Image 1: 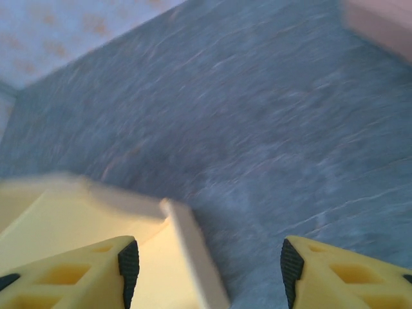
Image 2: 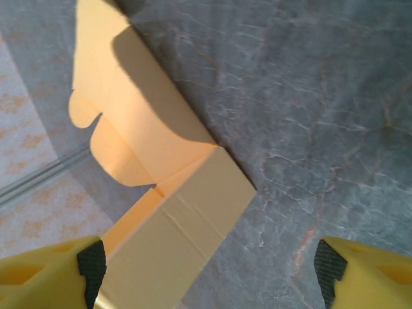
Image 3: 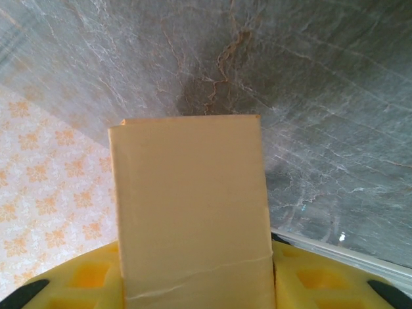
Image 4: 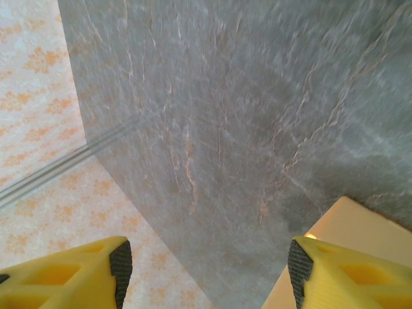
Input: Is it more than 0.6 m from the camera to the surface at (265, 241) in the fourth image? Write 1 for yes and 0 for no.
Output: 0
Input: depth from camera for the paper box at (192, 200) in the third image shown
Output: The paper box at (192, 200) in the third image shown is at a depth of 0.067 m.
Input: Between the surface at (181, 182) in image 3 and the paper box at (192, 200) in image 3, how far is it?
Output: A string stretched from the paper box at (192, 200) in image 3 to the surface at (181, 182) in image 3 would measure 0.006 m.
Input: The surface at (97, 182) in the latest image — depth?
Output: By my estimate, the surface at (97, 182) in the latest image is 0.764 m from the camera.
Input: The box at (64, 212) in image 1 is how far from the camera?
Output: The box at (64, 212) in image 1 sits 0.181 m from the camera.
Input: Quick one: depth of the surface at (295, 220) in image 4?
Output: The camera is separated from the surface at (295, 220) in image 4 by 0.209 m.
